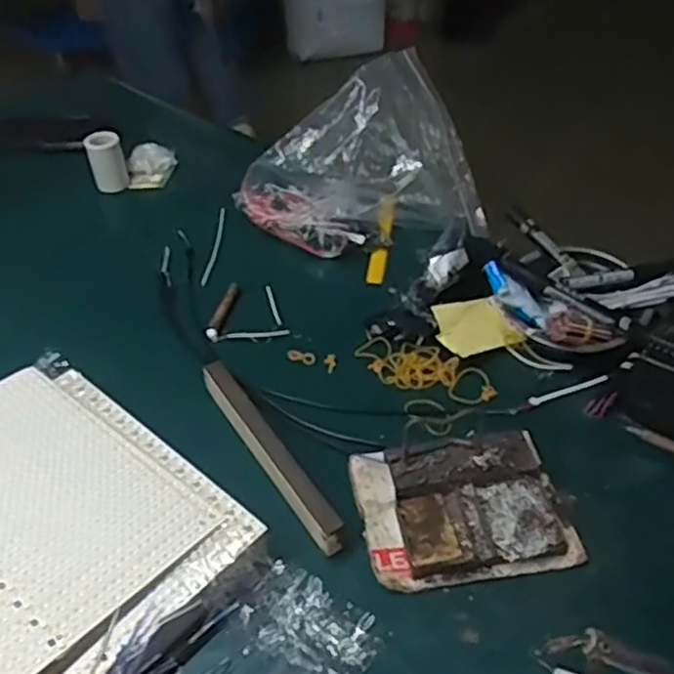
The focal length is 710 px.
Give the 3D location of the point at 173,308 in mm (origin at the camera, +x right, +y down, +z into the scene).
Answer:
(-163, -29, 708)

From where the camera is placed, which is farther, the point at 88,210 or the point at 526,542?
the point at 88,210

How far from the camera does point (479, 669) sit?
443 mm

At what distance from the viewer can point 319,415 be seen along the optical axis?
0.608 metres

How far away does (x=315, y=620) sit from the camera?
465 mm

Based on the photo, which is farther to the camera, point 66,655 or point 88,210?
point 88,210

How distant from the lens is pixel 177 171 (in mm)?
882

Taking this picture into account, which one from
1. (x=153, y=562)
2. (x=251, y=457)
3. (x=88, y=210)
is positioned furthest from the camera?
(x=88, y=210)

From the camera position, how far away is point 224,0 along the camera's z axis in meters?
2.505

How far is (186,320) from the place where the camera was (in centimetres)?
69.4

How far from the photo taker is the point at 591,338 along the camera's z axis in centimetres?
59.7

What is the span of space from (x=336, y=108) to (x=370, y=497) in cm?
42.5

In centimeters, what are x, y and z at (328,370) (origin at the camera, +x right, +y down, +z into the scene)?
(-0.7, 3.0, 64.0)

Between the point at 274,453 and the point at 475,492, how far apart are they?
153mm

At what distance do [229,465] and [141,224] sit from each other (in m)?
0.392

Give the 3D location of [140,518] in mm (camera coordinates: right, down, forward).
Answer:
(-133, 122, 479)

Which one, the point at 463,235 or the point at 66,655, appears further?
the point at 463,235

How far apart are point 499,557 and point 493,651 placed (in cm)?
6.2

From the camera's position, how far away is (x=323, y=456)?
580mm

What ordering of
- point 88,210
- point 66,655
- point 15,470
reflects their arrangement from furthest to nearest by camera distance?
point 88,210
point 15,470
point 66,655

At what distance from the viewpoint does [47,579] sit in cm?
43.9

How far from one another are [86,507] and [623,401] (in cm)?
42.7

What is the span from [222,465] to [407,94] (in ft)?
1.483
